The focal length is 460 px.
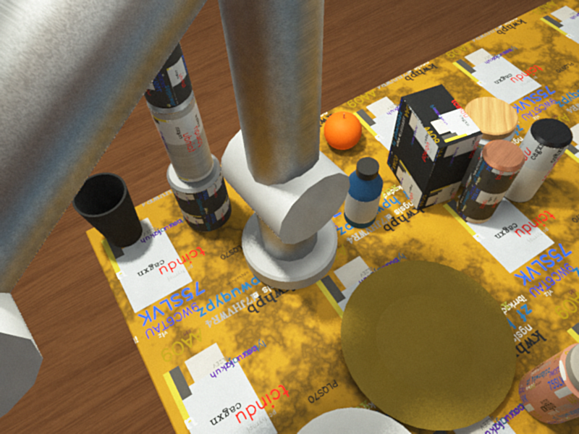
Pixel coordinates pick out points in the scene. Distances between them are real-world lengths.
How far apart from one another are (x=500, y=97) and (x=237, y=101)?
0.601 metres

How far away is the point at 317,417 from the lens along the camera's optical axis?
557 millimetres

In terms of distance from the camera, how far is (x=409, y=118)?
2.076 ft

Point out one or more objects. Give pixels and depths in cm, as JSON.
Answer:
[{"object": "box", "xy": [431, 146], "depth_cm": 60.0}, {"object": "plate", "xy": [428, 345], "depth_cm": 59.3}, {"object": "cup", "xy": [103, 200], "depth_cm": 67.2}, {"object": "can", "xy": [203, 199], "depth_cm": 62.8}]

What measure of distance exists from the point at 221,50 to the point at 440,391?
6.346ft

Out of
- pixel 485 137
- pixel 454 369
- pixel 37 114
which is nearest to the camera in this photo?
pixel 37 114

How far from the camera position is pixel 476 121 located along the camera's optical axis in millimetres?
633

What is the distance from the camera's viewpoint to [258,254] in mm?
639

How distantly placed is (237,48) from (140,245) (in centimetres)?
42.6

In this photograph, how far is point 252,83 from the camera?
372mm

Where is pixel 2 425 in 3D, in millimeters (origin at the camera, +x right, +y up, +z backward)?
(-816, -593, -1311)

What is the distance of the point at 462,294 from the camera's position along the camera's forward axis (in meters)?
0.621

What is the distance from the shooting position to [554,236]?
0.674 m

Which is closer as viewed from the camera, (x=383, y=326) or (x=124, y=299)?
(x=383, y=326)

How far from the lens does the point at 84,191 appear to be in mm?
638

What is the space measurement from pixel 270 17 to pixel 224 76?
5.977 feet

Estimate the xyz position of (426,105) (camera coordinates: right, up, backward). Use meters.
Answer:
(0.185, 0.150, -0.623)

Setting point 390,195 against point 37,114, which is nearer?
point 37,114
